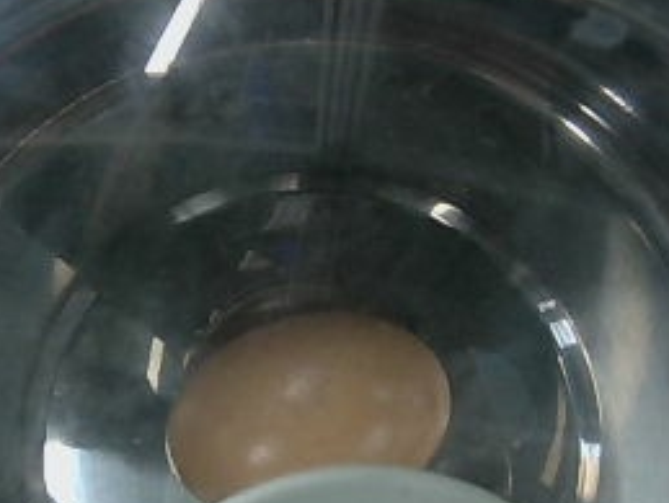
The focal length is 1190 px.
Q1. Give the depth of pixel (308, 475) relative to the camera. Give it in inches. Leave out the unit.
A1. 6

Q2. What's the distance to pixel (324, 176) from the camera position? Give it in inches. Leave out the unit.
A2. 10

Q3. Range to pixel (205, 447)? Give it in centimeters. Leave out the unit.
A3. 24

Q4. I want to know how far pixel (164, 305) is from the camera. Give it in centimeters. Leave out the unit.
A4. 26

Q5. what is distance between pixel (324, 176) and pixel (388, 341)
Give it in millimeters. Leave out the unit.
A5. 38

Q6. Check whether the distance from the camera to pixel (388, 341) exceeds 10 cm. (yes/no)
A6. yes

